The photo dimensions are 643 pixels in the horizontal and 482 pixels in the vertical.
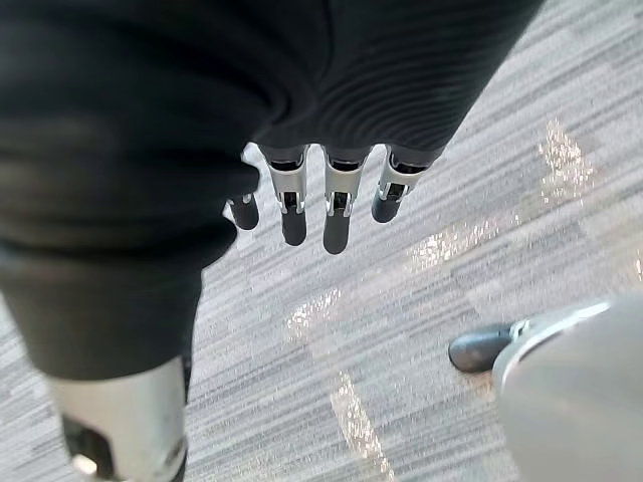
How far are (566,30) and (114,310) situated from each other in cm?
81.9

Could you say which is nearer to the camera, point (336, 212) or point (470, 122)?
point (336, 212)

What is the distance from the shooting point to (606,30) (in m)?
0.524

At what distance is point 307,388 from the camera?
1.940 feet

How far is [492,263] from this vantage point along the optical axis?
0.519 m

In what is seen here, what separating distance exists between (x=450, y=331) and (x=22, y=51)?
0.579 meters

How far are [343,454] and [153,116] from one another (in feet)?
2.093

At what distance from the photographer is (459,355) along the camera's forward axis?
501 mm

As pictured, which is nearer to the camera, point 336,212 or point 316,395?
point 336,212

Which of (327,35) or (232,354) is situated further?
(232,354)

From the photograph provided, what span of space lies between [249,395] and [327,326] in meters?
0.222

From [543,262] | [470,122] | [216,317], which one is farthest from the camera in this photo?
[216,317]

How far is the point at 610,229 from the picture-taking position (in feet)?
1.545

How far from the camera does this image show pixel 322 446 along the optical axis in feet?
1.847

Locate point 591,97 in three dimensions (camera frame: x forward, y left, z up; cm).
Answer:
(51.6, -48.0, 26.5)

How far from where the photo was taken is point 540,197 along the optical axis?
1.688ft

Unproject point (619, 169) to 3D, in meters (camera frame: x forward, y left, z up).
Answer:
(0.482, -0.494, 0.133)

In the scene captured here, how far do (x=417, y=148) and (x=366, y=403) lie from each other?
55.5 cm

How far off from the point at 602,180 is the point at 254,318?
0.673m

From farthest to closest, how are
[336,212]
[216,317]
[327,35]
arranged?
[216,317]
[336,212]
[327,35]

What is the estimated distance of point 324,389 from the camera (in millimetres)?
580

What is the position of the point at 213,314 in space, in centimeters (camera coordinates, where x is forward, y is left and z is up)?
(70.4, 22.9, -14.6)

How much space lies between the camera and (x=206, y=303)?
0.716 meters
